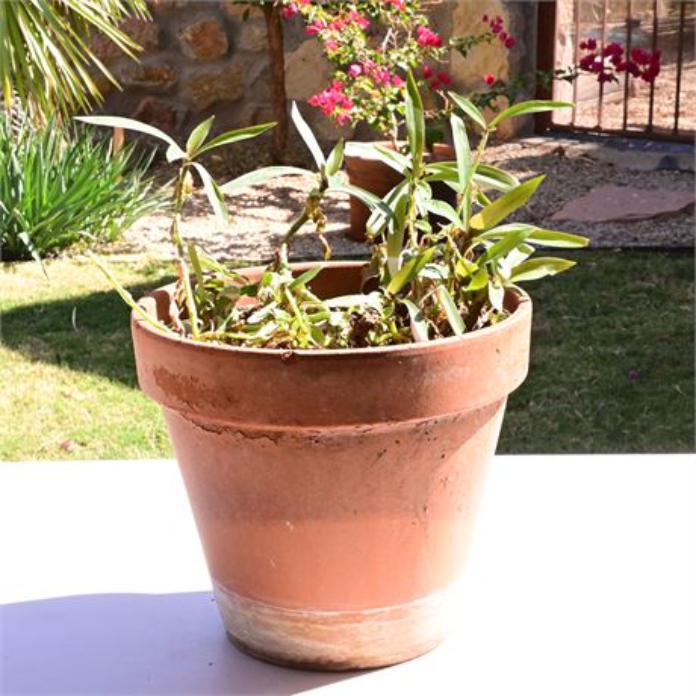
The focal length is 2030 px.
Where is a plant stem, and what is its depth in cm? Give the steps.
Pixel: (182, 248)
Edge pixels: (179, 168), (194, 338)
Size in pixels = √((194 − 179)² + (338 − 168)²) = 171 px
Actual size ≈ 13.0 cm
Depth = focal length × actual size / size in pixels = 2030 × 13.0 / 171 = 154.3 cm
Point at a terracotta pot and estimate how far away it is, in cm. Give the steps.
Pixel: (335, 478)
Edge pixels: (323, 666), (347, 264)
Size in pixels = √((347 − 323)² + (666 − 264)²) = 403 px
Actual size ≈ 29.6 cm
Depth = focal length × actual size / size in pixels = 2030 × 29.6 / 403 = 149.1 cm
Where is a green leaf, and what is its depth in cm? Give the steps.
Pixel: (139, 129)
Edge pixels: (76, 117), (185, 153)
Size in pixels = √((185 − 76)² + (153 − 117)²) = 115 px
Actual size ≈ 8.5 cm
Depth = focal length × actual size / size in pixels = 2030 × 8.5 / 115 = 150.0 cm
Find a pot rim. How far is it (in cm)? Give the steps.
Pixel: (336, 351)
Edge pixels: (133, 324), (524, 321)
Size in pixels = √((524 − 133)² + (324 − 321)²) = 391 px
Actual size ≈ 29.9 cm
Depth = focal length × actual size / size in pixels = 2030 × 29.9 / 391 = 155.2 cm
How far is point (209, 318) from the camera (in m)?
1.593
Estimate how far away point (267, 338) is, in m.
1.503
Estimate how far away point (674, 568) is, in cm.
169.8
